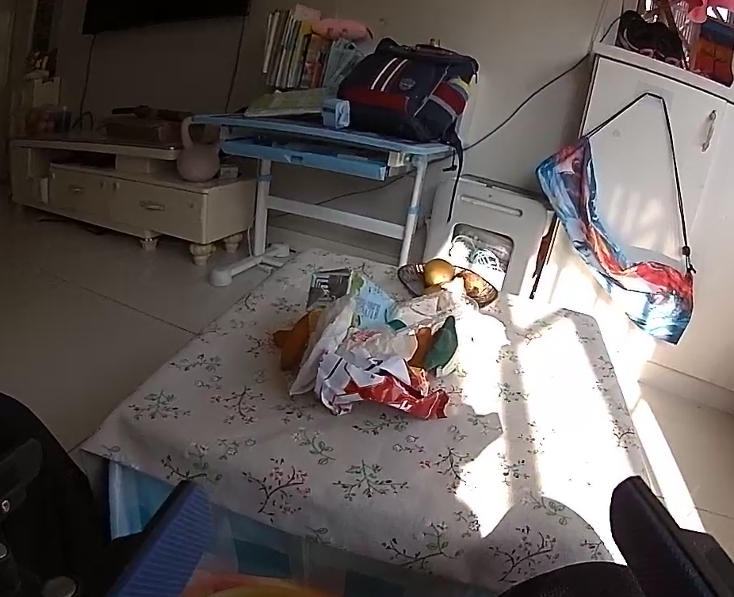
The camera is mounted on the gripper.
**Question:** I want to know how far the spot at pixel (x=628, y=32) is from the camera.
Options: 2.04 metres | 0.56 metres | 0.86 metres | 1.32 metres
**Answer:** 1.32 metres

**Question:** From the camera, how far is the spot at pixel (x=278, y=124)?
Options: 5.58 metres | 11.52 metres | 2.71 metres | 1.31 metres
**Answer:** 1.31 metres

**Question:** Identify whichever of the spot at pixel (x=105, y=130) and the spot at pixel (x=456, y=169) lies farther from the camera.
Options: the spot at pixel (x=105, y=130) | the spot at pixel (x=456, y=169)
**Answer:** the spot at pixel (x=105, y=130)

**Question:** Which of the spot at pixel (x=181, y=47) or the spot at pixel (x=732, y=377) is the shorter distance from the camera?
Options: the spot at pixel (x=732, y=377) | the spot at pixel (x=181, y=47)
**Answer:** the spot at pixel (x=732, y=377)

